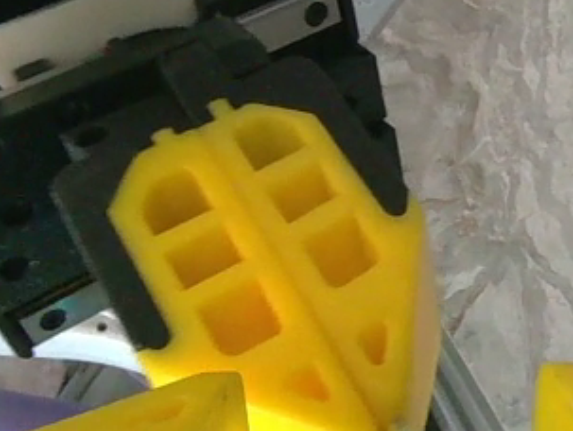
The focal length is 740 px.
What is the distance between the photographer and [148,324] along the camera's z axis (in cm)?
11.9

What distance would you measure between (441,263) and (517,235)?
0.06m

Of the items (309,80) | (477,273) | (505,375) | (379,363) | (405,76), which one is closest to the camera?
(379,363)

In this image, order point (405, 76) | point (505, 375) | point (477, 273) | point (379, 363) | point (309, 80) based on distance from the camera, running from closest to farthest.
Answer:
point (379, 363) < point (309, 80) < point (505, 375) < point (477, 273) < point (405, 76)

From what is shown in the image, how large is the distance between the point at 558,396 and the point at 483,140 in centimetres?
44.5

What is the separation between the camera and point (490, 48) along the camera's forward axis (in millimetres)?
529

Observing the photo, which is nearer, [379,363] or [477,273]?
[379,363]

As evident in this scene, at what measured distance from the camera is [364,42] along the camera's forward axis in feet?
2.35

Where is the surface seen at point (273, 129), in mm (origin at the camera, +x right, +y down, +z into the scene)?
(-2, -16, 134)

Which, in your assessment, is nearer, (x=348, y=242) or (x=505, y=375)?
(x=348, y=242)

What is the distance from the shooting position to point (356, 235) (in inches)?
4.91

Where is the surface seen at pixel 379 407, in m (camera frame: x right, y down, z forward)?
(0.014, 0.028, 0.111)

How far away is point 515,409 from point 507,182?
143mm

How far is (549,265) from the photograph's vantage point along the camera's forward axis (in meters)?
0.43

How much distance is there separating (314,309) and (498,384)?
352 millimetres

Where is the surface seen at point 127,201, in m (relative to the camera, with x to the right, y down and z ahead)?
(-0.026, -0.003, 0.128)

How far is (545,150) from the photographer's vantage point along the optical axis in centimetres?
45.8

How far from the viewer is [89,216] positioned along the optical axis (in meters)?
0.13

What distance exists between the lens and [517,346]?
43.3 cm

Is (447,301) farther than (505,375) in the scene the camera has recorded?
Yes

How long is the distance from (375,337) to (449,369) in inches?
14.76

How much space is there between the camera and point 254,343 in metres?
0.12

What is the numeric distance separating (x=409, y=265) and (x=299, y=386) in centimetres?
2.5
